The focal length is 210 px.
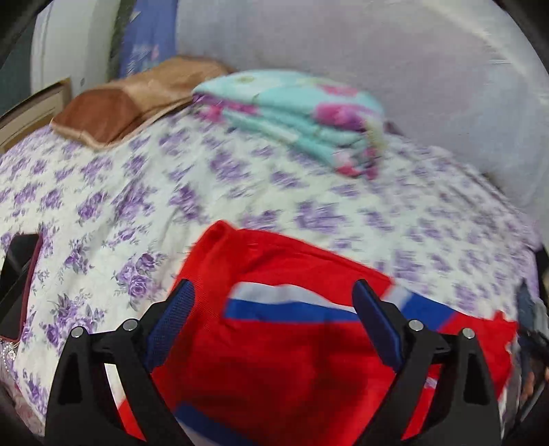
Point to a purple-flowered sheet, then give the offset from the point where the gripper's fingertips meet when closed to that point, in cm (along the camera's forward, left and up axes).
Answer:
(137, 213), offset (7.8, 15.7, 4.9)

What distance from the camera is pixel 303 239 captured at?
243 millimetres

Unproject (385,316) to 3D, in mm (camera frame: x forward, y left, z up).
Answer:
(74, -48, -39)

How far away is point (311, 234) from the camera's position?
0.250 metres

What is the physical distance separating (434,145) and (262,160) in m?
0.681

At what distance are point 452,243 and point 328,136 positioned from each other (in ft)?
1.189

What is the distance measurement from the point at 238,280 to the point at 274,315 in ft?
0.146

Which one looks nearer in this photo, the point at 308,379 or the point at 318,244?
the point at 308,379

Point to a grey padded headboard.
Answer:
(377, 51)

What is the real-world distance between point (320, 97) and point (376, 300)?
0.422 metres

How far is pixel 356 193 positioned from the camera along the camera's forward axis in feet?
1.086

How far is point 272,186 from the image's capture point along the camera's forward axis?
29.7 centimetres

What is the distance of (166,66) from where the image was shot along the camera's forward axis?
47.8cm

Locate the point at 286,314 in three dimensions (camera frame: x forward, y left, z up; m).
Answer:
(0.165, -0.012, -0.074)

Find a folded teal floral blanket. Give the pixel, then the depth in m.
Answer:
(302,117), 0.371 m

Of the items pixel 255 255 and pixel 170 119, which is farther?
pixel 170 119

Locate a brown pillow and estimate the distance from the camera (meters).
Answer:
(130,103), 0.310 meters

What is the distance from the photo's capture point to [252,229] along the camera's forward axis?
23.7cm

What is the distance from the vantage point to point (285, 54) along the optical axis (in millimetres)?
580

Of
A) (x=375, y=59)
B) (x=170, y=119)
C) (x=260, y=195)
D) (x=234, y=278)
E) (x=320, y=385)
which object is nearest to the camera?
(x=320, y=385)

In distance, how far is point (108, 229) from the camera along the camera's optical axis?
0.594ft
